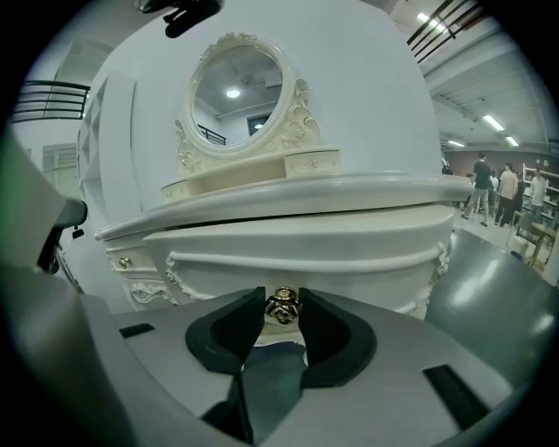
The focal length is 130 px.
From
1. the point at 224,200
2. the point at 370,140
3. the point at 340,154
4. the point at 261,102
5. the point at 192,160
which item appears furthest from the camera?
the point at 261,102

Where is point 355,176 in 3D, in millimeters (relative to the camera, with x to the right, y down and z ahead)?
(56, -37, 90)

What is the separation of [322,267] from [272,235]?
4.4 centimetres

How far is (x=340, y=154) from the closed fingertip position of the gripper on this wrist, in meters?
0.400

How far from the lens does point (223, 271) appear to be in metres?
0.112

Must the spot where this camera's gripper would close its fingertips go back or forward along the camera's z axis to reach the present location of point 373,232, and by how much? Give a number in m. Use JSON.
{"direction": "back", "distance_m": 0.027}

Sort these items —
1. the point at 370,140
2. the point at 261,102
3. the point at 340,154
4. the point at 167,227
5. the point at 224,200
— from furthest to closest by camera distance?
1. the point at 261,102
2. the point at 370,140
3. the point at 340,154
4. the point at 167,227
5. the point at 224,200

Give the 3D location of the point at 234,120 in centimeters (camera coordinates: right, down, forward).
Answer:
(-99.9, -216.8, 225.4)

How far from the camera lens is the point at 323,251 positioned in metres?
0.092

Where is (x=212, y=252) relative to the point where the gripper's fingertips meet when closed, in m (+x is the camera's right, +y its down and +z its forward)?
(-0.057, -0.027, 0.005)

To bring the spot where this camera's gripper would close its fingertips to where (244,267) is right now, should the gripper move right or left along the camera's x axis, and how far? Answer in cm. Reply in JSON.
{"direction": "left", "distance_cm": 2.5}

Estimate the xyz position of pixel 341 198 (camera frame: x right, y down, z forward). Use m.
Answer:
(0.044, -0.019, 0.093)

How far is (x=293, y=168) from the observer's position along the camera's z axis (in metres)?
0.379

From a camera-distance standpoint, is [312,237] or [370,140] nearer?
[312,237]

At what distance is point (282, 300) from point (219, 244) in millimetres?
70

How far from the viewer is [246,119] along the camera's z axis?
2239 millimetres

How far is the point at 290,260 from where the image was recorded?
9.8cm

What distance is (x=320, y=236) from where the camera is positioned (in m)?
0.090

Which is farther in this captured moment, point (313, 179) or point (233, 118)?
point (233, 118)

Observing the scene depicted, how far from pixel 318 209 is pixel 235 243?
75mm

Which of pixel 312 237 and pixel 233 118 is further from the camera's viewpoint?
pixel 233 118

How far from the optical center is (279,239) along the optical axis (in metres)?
0.096

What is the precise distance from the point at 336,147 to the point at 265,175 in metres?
0.258

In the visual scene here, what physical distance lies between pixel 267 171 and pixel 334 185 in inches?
15.59

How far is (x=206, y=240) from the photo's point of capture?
110mm

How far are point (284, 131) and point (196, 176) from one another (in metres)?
0.370

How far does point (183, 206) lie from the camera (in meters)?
0.130
